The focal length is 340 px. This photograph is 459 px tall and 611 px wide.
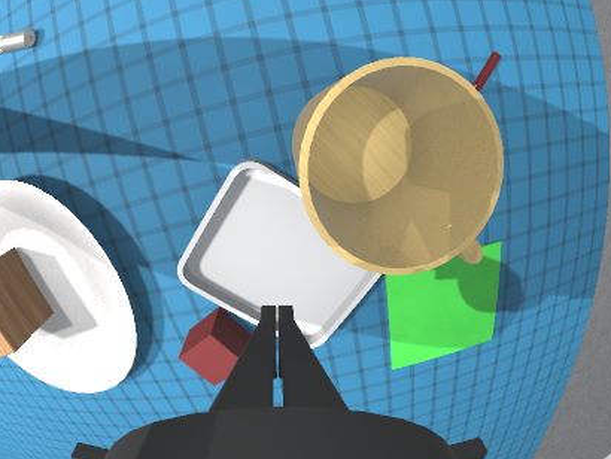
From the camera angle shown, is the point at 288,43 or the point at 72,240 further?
the point at 72,240

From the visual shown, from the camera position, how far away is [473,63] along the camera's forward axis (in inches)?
7.65

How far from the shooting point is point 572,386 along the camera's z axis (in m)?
1.661

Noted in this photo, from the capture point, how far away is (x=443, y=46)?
0.190m

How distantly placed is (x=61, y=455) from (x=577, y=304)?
70.5 cm

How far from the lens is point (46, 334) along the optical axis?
0.244 meters

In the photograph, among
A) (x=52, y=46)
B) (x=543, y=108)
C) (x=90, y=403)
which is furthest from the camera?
(x=90, y=403)

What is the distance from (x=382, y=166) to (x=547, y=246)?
0.590 feet

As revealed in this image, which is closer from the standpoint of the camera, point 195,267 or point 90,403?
point 195,267

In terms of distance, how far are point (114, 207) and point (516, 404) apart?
1.556 feet

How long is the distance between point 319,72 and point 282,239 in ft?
0.367

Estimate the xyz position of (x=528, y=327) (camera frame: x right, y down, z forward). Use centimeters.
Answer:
(22.4, 9.7, 27.6)

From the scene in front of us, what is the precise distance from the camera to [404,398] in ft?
0.958

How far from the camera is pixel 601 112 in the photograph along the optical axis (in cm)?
20.8

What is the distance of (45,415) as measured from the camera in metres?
0.292

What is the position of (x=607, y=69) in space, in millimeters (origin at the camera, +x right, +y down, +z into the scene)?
(1418, -723, 984)

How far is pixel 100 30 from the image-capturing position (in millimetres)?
170
